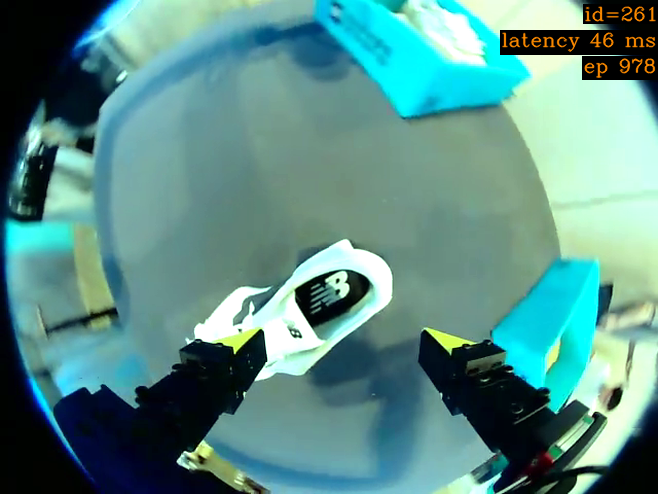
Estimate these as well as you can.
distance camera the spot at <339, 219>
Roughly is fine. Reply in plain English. Looks like 29cm.
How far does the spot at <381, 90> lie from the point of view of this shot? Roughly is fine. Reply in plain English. Close to 29cm.
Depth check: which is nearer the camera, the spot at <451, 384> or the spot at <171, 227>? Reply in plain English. The spot at <451, 384> is nearer.
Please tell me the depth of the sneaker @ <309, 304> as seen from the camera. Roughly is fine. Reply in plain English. The sneaker @ <309, 304> sits about 25cm away.
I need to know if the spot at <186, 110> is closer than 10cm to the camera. nope
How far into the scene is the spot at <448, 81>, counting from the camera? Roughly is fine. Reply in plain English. Its depth is about 20cm.
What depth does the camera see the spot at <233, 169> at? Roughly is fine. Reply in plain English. The spot at <233, 169> sits about 27cm away.
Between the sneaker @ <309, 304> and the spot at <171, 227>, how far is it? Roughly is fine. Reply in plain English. Estimated: 25cm.
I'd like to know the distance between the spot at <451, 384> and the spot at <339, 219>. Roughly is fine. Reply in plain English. It's about 24cm.
